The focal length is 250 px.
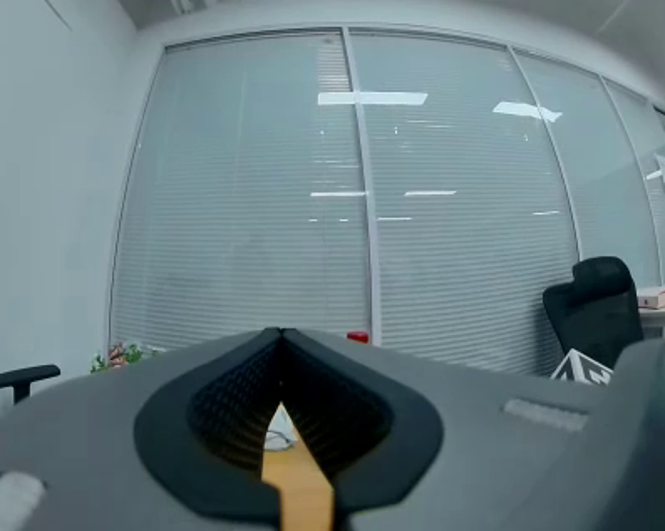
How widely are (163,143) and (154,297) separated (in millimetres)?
691

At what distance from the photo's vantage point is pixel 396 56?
102.4 centimetres

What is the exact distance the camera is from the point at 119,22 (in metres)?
0.676

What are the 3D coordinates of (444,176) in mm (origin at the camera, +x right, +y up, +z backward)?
(481, 352, -1006)

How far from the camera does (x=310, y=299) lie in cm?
92.2

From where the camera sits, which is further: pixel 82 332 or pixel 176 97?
pixel 176 97

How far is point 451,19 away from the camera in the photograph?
1.077 m

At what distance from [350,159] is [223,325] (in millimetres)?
813

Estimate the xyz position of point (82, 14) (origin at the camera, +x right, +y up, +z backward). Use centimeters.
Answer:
(-113.1, 115.2, -43.4)

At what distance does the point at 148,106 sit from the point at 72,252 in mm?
808

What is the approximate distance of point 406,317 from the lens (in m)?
0.953

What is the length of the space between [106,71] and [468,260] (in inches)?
77.37

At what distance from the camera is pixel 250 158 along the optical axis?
92.0 cm

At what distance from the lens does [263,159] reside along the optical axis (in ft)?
3.039

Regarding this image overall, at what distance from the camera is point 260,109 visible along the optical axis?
93.4 cm

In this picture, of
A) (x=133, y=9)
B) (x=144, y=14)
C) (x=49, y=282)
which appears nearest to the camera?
(x=49, y=282)

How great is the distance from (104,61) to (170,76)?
1.296ft

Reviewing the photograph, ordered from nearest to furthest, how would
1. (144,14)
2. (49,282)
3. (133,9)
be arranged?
(49,282) < (133,9) < (144,14)

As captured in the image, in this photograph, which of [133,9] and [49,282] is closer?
[49,282]

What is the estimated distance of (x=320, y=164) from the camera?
3.123ft

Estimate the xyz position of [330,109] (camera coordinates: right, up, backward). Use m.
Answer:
(0.016, 0.670, -0.970)

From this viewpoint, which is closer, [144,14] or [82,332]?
[82,332]

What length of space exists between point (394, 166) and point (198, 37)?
1261 mm
